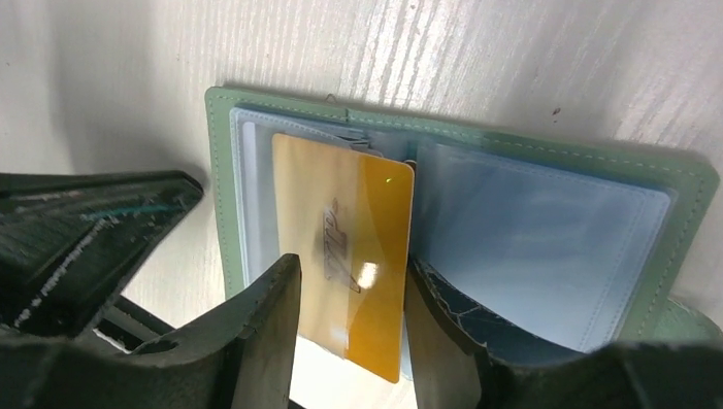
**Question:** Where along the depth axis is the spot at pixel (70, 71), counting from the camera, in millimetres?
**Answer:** It's about 195mm away.

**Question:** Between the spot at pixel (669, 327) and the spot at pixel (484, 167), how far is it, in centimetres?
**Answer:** The distance is about 7.2cm.

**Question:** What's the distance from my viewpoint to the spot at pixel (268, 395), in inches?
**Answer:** It's roughly 3.5in from the lens.

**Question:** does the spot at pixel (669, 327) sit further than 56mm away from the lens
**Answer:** Yes

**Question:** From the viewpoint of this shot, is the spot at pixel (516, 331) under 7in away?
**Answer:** Yes

